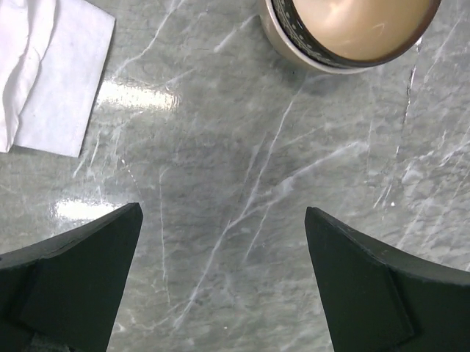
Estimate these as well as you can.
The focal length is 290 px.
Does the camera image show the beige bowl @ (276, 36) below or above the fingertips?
Above
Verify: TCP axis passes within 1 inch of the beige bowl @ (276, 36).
No
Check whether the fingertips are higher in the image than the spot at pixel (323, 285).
Yes
